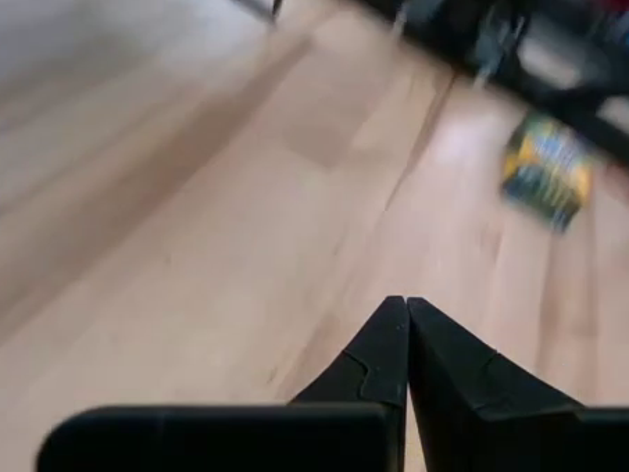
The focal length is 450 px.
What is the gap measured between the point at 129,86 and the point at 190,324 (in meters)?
0.177

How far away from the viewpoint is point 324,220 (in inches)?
11.59

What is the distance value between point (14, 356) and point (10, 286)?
0.033 meters

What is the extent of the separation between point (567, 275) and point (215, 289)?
27.2 cm

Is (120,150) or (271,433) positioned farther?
(120,150)

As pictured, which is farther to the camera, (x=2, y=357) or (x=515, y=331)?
(x=515, y=331)

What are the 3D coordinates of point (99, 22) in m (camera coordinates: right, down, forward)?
(-0.153, -0.153, 0.341)

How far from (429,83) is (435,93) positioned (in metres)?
0.016

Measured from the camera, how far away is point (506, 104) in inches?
18.99

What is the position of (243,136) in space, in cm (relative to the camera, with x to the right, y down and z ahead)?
(-4.8, -6.8, 31.7)

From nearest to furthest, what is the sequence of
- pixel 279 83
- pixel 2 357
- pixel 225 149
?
1. pixel 2 357
2. pixel 225 149
3. pixel 279 83

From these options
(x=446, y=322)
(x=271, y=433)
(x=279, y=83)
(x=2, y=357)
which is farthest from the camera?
(x=279, y=83)

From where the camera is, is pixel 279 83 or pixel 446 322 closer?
pixel 446 322

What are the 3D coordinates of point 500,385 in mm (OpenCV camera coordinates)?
(26, 21, 61)

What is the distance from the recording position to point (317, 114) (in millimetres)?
359

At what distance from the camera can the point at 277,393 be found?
0.217 metres

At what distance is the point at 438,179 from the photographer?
36.0 cm

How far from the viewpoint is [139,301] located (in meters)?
0.225

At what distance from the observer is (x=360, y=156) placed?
34.5 centimetres

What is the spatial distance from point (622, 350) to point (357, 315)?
8.43 inches

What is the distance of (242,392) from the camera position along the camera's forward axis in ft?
0.698

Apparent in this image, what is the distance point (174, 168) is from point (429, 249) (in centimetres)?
17.4

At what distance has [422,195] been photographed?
1.120ft
